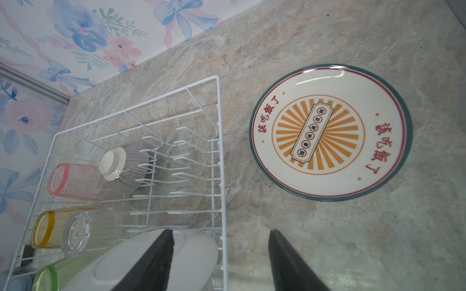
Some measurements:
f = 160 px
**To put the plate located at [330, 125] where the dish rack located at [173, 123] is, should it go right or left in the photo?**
left

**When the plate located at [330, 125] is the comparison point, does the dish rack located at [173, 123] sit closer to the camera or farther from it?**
farther

